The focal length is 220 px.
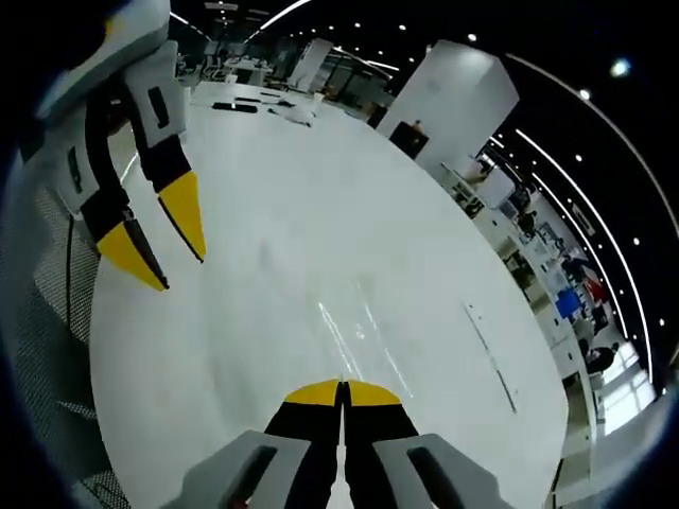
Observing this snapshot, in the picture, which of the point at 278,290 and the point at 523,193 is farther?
the point at 523,193

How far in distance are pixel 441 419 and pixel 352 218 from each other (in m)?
0.360

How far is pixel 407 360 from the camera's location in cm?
26.3

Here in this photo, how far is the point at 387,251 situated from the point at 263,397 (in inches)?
12.07

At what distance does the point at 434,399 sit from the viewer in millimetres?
240

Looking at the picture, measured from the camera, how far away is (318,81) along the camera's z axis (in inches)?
149.19

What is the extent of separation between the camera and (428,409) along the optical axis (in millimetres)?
226

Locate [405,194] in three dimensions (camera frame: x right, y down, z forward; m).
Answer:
(0.201, -0.235, 0.645)

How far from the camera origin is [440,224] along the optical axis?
2.074 ft

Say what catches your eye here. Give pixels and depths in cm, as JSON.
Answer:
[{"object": "white table", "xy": [319, 212], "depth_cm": 37.1}, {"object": "thin strip", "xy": [487, 354], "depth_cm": 35.3}]

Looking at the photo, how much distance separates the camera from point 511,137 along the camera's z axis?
11.050ft

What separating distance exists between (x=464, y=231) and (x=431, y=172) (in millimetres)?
1890

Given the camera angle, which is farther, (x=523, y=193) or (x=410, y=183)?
(x=523, y=193)

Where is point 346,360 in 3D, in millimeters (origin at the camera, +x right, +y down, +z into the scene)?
(6, 97, 227)

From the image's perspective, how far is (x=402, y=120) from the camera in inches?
82.41

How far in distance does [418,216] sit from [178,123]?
0.586 meters

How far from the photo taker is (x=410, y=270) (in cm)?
38.8
